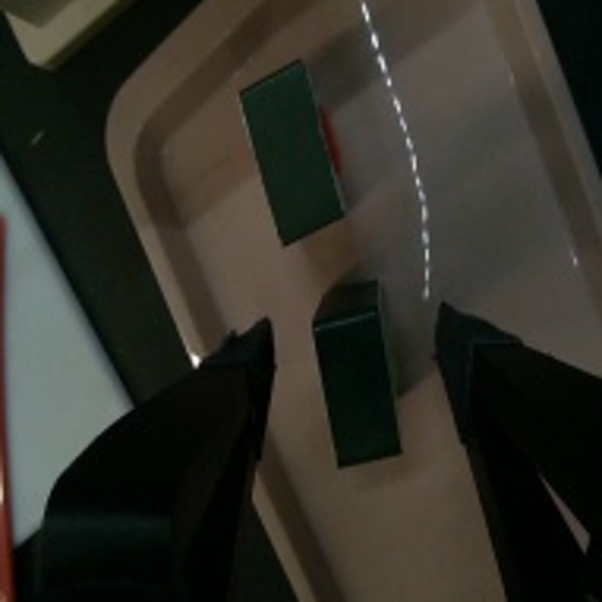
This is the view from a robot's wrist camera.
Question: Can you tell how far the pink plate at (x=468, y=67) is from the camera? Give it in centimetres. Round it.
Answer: 17 cm

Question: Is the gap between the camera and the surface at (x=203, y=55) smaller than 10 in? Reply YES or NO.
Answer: YES

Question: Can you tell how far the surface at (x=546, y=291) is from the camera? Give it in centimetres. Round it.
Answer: 17 cm

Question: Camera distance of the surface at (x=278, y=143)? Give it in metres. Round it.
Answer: 0.14 m

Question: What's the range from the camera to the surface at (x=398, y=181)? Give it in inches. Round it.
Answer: 7 in

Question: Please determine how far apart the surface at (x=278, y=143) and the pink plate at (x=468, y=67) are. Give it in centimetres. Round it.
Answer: 7 cm

